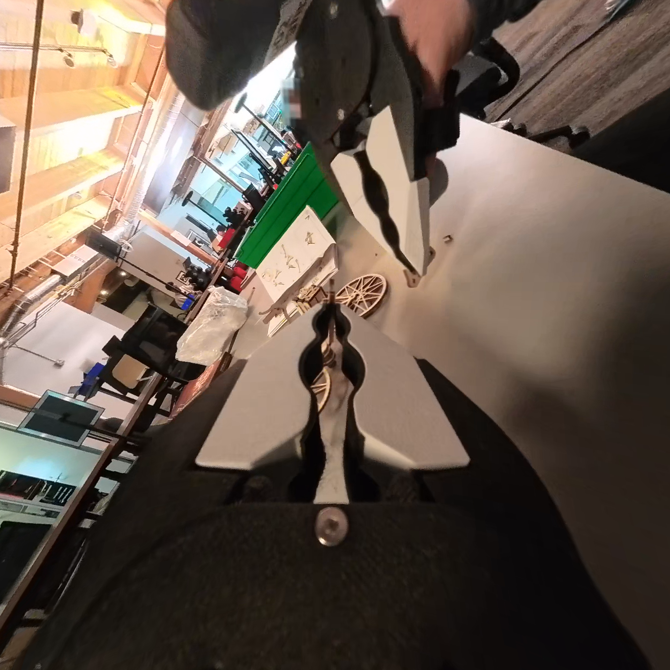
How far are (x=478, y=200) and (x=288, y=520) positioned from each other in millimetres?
260

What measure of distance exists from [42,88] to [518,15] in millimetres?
5782

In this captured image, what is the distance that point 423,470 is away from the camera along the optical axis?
63mm

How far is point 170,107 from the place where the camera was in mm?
4987

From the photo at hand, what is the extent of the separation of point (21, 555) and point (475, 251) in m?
3.44

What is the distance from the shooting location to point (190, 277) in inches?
137.62

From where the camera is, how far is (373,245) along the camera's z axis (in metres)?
0.34

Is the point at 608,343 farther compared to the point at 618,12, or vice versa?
the point at 618,12

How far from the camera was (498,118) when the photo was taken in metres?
1.64

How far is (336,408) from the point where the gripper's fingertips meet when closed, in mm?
107

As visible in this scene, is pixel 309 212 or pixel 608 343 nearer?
pixel 608 343

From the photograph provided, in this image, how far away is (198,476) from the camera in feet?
0.20

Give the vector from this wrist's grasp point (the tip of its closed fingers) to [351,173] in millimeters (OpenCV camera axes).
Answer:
(11, -97, 44)

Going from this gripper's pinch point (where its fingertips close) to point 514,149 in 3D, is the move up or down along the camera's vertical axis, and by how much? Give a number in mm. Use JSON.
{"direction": "up", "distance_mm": 135}

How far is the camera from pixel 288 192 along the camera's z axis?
56.7 cm

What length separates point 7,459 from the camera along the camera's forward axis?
4685mm

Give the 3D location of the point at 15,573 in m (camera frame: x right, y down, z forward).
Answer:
(-2.258, 1.683, 1.987)

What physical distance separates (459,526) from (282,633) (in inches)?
1.28

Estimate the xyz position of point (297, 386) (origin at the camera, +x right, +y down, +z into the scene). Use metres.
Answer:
(-0.011, 0.016, 0.085)

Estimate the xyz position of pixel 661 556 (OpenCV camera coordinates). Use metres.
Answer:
(0.092, 0.062, 0.079)

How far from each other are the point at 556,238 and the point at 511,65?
116.2cm

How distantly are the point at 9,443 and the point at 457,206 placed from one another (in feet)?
23.78

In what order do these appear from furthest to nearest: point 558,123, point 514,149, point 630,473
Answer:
point 558,123 → point 514,149 → point 630,473

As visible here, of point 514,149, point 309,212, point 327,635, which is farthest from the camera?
point 309,212

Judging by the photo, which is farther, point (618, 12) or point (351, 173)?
point (618, 12)

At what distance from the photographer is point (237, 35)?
0.12 metres

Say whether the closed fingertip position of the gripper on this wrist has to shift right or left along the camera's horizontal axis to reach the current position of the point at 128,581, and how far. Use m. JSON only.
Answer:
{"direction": "left", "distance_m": 0.032}
